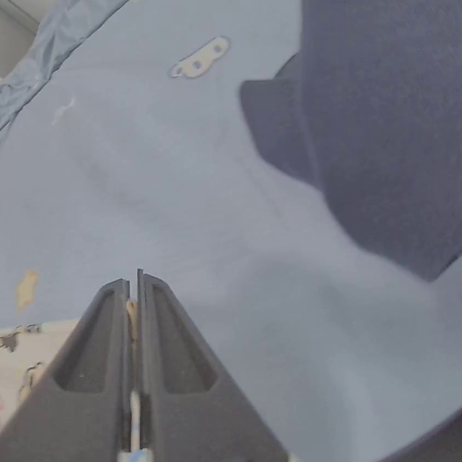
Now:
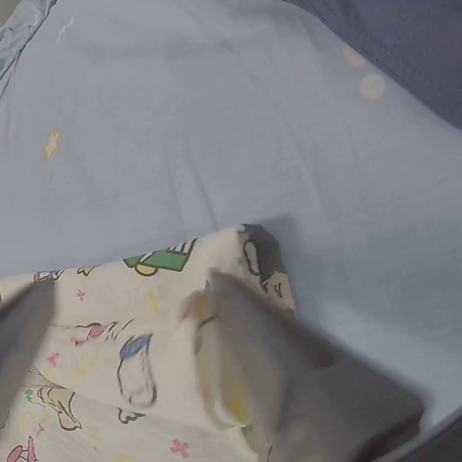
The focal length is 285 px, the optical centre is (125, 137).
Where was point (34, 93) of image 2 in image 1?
[18, 185]
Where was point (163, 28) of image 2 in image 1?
[199, 189]
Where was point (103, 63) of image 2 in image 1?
[102, 199]
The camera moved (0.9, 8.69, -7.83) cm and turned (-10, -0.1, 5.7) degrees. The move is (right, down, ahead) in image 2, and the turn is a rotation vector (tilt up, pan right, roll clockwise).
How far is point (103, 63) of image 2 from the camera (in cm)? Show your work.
In image 1: (102, 199)
Lens distortion: small
Without the rotation = (102, 199) rotated by (10, 0.1, -5.7) degrees = (107, 150)
Parallax in y = 150 - 63 = 87 px
Pixels from centre = 150 - 137 = 13 px
Depth = (focal length * move down - pixels from centre * move ahead) / parallax = (285 * 8.69 - 13 * (-7.83)) / 87 = (2476.65 - (-101.79)) / 87 = 2578.44 / 87 = 29.6 cm
